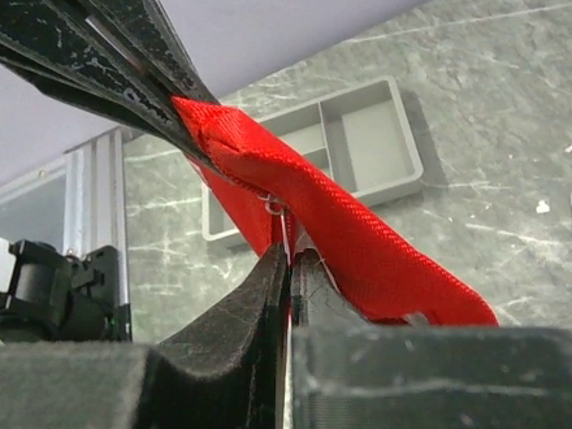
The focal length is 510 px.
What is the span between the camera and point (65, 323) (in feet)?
1.67

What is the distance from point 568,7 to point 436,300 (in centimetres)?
54.7

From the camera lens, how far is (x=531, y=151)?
483 millimetres

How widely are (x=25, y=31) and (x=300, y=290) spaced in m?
0.09

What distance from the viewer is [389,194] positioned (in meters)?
0.51

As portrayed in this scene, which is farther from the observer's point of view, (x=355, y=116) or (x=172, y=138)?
(x=355, y=116)

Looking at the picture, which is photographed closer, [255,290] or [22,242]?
[255,290]

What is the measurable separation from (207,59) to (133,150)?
16.3 centimetres

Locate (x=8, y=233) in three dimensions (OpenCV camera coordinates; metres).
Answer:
(-0.380, 0.025, 0.721)

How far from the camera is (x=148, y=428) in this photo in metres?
0.03

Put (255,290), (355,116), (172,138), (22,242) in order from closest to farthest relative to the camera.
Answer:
(255,290), (172,138), (22,242), (355,116)

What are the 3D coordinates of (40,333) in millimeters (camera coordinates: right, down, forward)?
(-219, 106, 473)

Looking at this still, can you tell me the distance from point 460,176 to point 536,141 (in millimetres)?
81

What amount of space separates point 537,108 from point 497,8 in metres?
0.16

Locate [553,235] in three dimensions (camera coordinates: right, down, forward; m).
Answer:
(0.236, 0.019, 0.438)

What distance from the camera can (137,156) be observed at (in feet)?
2.29

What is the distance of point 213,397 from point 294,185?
0.10 m

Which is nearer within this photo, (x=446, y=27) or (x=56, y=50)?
(x=56, y=50)

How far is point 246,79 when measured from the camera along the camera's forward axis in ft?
2.28

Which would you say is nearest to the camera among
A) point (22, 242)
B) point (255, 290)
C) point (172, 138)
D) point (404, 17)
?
point (255, 290)

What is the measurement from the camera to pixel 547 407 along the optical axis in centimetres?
3.1

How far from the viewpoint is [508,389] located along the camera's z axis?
0.03 m

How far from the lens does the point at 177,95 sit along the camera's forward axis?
5.57 inches
